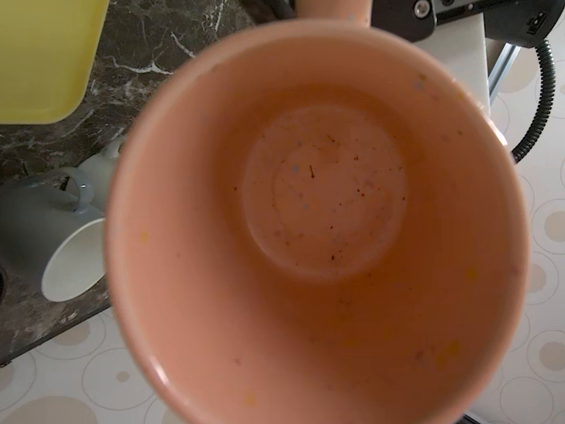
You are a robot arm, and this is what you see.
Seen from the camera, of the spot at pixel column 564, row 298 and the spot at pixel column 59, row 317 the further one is the spot at pixel column 564, row 298.
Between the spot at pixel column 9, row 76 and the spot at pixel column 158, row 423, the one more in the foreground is the spot at pixel column 9, row 76.
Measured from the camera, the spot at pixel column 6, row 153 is 14.7 inches away.
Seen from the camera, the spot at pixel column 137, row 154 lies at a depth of 2.6 inches.
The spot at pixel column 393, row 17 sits 5.4 inches from the camera.
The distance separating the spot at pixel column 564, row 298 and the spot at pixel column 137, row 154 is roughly 33.7 inches.
